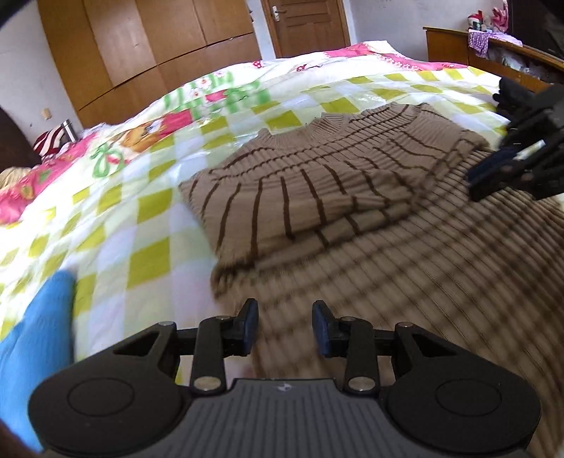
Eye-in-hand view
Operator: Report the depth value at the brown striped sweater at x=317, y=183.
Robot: 0.268 meters
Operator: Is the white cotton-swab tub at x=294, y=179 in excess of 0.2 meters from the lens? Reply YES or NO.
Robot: I can't spot any white cotton-swab tub.
